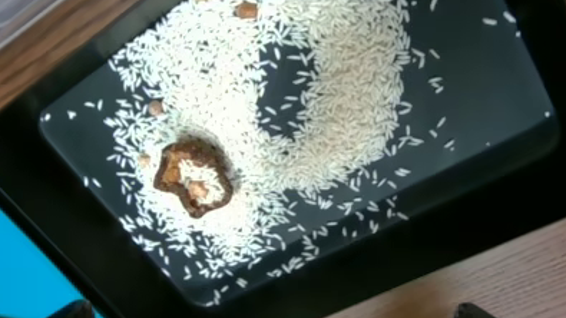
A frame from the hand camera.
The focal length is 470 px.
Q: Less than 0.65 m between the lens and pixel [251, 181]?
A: Yes.
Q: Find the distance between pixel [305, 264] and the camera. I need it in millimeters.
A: About 292 mm.
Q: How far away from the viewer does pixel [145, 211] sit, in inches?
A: The camera is 11.2 in from pixel [145, 211].
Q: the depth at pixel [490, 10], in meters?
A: 0.220 m from the camera.
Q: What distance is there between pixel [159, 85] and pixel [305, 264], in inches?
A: 5.5 in
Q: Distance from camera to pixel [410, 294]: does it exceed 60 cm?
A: No.
